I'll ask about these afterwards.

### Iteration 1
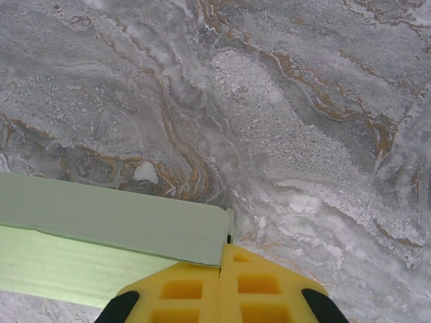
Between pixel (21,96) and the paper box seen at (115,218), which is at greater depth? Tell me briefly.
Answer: The more distant is pixel (21,96).
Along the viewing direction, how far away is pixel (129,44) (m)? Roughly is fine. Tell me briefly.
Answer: The depth is 0.24 m.
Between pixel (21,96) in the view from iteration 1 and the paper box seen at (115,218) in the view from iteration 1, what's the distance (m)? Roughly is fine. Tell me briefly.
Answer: Just about 0.23 m.

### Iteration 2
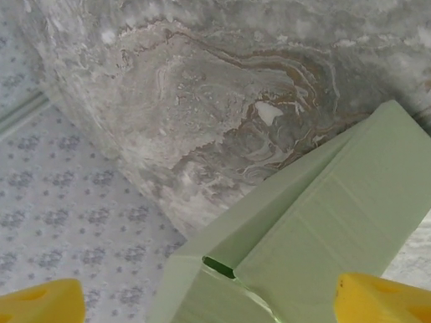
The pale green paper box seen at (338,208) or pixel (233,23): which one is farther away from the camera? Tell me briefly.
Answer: Pixel (233,23).
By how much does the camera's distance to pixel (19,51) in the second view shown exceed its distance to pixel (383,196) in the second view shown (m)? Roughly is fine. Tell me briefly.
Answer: Close to 0.47 m.
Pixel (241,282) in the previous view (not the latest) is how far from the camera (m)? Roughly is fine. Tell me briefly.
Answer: 0.07 m, roughly.
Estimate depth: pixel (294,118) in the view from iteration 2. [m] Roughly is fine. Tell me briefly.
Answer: Roughly 0.20 m from the viewpoint.
